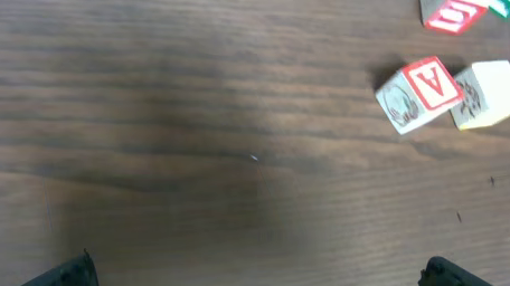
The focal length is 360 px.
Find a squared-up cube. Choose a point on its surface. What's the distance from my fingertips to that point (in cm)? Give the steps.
Where the fingertips would meet: at (256, 276), depth ≈ 9.5 cm
Squared-up cube: at (419, 93), depth ≈ 19.9 cm
Forward = object depth - fingertip depth = 19.9 - 9.5 = 10.4 cm
Right of the fingertips ≈ 8.9 cm
Down from the fingertips ≈ -6.4 cm
Distance = √(forward² + right² + down²) = √(10.4² + 8.9² + (-6.4)²) = 15.1 cm
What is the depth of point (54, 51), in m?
0.193
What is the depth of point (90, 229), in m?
0.166
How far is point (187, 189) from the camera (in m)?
0.183
